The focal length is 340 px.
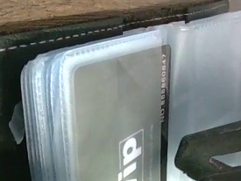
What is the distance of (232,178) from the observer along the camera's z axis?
0.368 feet

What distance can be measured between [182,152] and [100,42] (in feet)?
0.190

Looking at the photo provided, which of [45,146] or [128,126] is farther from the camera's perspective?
[128,126]

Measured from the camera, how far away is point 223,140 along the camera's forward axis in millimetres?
132

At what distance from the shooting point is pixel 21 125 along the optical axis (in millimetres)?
88

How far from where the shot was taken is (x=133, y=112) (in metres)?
0.116

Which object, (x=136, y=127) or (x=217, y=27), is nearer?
(x=136, y=127)

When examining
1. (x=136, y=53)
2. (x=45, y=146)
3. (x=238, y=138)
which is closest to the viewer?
(x=45, y=146)

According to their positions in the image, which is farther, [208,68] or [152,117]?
[208,68]

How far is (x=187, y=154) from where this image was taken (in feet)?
0.432

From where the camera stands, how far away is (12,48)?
0.277 feet

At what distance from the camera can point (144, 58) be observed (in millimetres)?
116

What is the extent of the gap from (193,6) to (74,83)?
0.290ft

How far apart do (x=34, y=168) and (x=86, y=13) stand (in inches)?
1.90

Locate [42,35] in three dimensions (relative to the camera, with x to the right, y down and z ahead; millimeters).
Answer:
(-20, -14, 92)

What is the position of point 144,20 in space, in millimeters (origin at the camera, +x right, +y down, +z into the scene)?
(9, -26, 129)

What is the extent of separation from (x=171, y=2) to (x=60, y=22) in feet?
0.208

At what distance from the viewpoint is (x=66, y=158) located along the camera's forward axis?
94 millimetres

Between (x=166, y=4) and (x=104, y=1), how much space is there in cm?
3.9

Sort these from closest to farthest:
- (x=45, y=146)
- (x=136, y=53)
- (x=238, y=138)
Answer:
1. (x=45, y=146)
2. (x=136, y=53)
3. (x=238, y=138)

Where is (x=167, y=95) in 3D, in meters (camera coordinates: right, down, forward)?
(0.018, 0.002, 0.133)

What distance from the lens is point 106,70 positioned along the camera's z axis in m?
0.101

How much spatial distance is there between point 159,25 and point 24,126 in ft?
0.228
